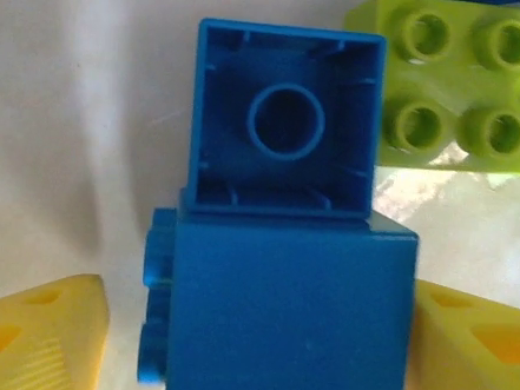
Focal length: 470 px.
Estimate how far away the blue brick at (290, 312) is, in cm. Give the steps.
Real span: about 4.2 cm
Edge pixels: (149, 312), (410, 312)
Apparent span = 410 - 149 = 261 px
Depth = focal length * real span / apparent span = 470 * 4.2 / 261 = 7.6 cm
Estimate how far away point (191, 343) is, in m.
0.068
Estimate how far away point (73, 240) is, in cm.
9.7
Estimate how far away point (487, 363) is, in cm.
6.1
